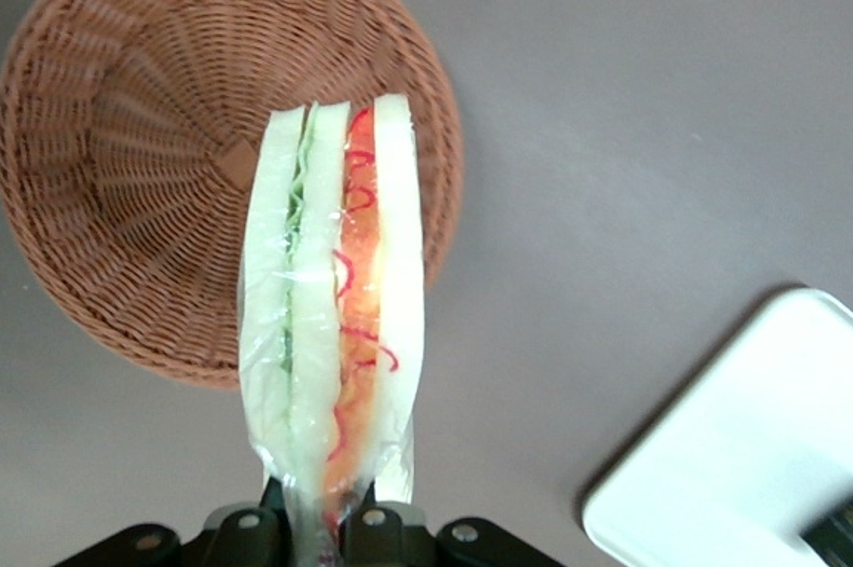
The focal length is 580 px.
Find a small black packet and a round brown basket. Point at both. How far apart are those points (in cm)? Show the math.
Small black packet: at (840, 536), depth ≈ 45.6 cm
Round brown basket: at (197, 25), depth ≈ 37.4 cm
Difference across the image ≈ 61.2 cm
Depth difference = 45.6 − 37.4 = 8.2 cm
Distance = √(difference across the image² + depth difference²) = √(61.2² + 8.2²) = 61.7 cm
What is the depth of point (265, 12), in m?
0.374
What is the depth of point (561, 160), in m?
0.407
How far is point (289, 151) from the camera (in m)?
0.163
